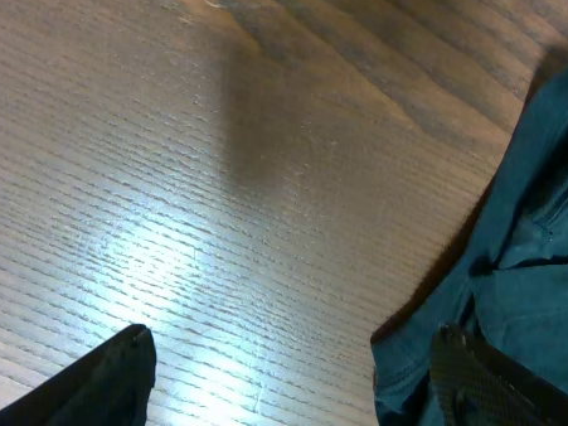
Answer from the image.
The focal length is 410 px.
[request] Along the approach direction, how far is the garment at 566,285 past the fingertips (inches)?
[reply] 3.8
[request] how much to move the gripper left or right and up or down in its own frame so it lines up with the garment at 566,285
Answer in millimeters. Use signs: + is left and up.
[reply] [-139, -57]
